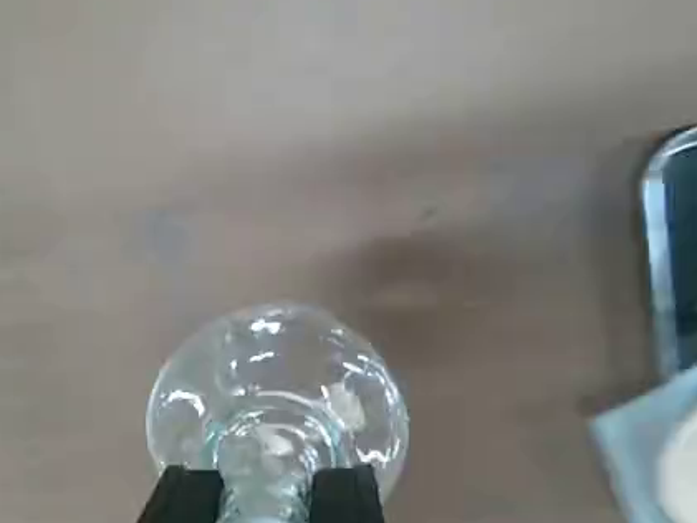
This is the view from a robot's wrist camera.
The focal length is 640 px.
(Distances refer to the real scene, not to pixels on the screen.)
> What distance is there between point 346,202 and point 75,326? No need to be exact. Reply in plain English.
The segment joining point 346,202 and point 75,326 has a length of 0.18 meters.
> what is distance of point 75,326 to the camera
No need to be exact. Reply in plain English.
Point 75,326 is at a depth of 0.38 meters.
> Q: distance between point 672,240 and point 456,310? No need to be exact. Reply in plain English.
The actual distance between point 672,240 and point 456,310 is close to 0.12 meters.
> camera to point 322,229 distance pls
No need to be exact. Reply in plain English.
The distance from the camera to point 322,229 comes out to 0.36 meters.
> How far does the camera sit from point 346,202? No need to be exact. Reply in plain English.
The distance from the camera to point 346,202 comes out to 0.35 meters.
